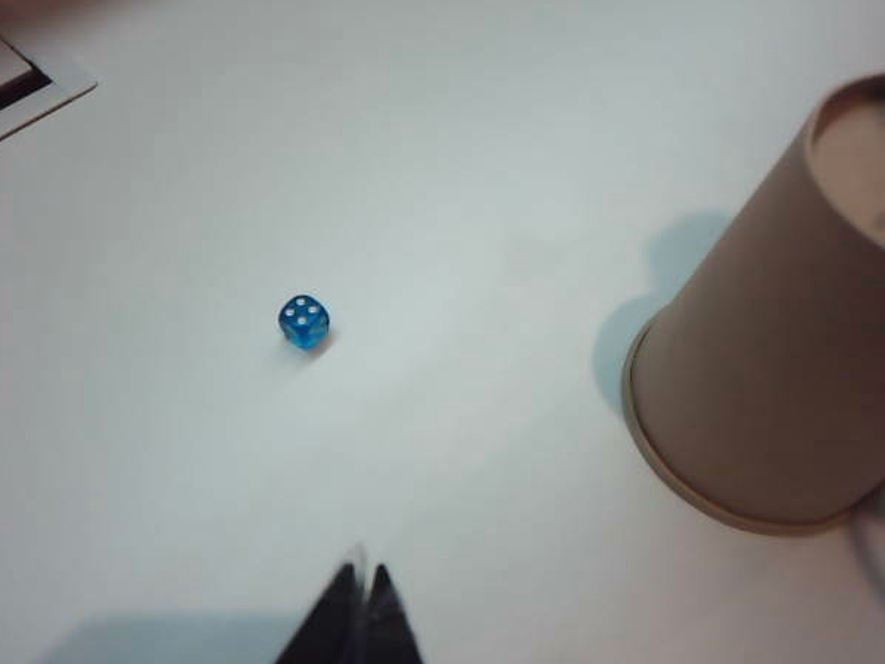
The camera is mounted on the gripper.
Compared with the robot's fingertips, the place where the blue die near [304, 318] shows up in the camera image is higher.
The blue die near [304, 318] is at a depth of 20 cm.
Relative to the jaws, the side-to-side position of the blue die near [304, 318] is 3 cm to the left.
